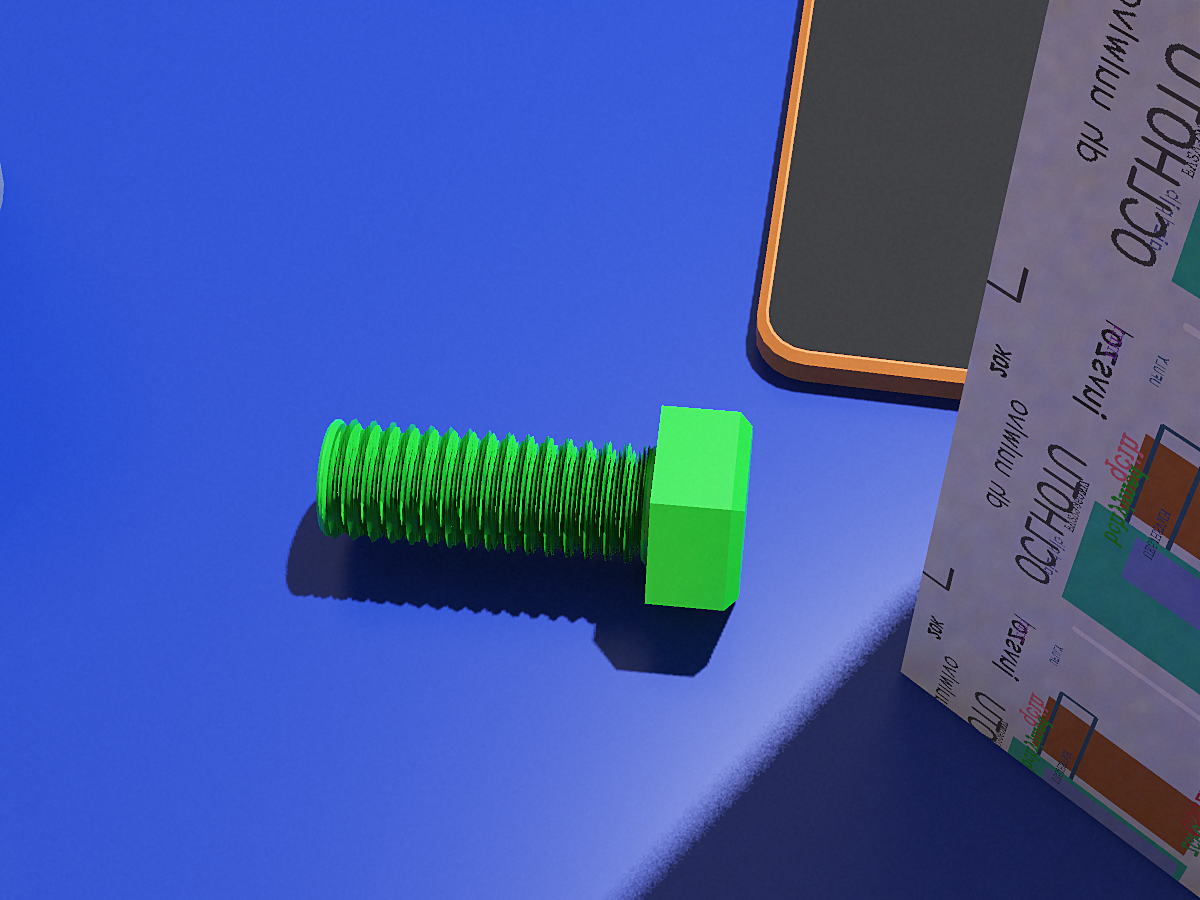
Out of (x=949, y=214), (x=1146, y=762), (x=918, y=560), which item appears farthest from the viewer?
(x=949, y=214)

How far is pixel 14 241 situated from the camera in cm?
37.7

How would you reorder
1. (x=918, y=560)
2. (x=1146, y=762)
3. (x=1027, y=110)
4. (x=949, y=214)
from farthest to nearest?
(x=949, y=214)
(x=918, y=560)
(x=1146, y=762)
(x=1027, y=110)

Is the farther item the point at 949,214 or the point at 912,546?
the point at 949,214

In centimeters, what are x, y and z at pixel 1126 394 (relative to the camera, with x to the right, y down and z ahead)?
(6.1, -0.6, 23.2)

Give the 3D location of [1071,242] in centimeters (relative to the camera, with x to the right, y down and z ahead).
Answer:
(5.2, -2.3, 22.1)

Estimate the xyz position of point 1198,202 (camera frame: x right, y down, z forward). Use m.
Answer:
(0.060, -0.025, 0.203)

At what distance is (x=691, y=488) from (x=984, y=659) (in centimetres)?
5.1

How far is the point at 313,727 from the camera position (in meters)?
0.32

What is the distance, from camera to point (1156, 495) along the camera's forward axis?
24.1 centimetres

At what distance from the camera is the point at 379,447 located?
1.056 feet

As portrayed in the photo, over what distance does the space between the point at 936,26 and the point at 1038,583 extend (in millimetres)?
153

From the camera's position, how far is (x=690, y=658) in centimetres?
32.6

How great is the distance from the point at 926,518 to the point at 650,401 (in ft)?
0.17

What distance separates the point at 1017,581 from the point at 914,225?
0.340 ft

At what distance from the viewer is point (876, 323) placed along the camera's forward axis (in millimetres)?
352

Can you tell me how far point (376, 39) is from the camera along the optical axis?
40.3 cm

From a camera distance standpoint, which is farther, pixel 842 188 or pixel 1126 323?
pixel 842 188

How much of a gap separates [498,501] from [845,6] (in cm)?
13.6

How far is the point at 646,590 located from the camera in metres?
0.31

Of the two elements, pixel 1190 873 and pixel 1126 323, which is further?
pixel 1190 873

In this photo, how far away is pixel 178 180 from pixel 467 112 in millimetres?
57

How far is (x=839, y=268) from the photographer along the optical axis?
358mm
